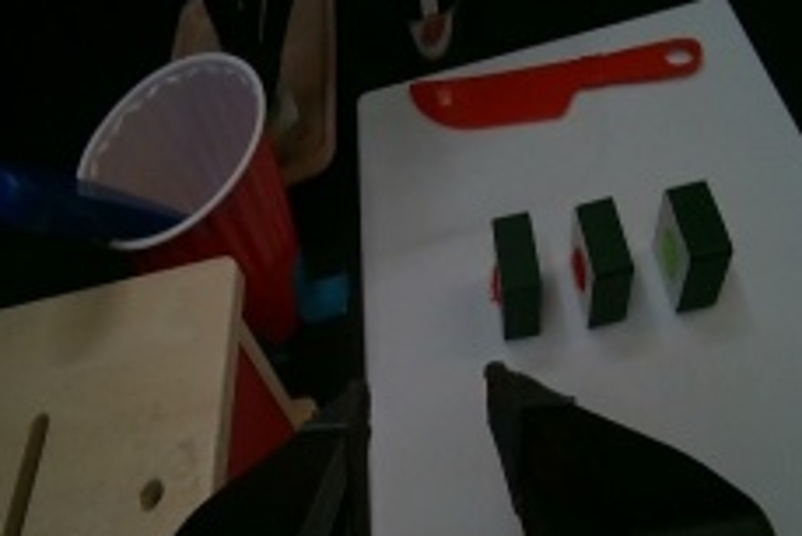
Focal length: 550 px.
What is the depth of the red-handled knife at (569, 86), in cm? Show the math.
Real size ≈ 19.0 cm
Edge pixels: (420, 112), (703, 63)
Apparent size = √((703 - 420)² + (112 - 63)²) = 287 px
Depth = focal length · real size / apparent size = 550 · 19.0 / 287 = 36.4 cm
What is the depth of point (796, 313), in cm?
28.2
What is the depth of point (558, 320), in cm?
30.5
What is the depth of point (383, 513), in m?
0.278
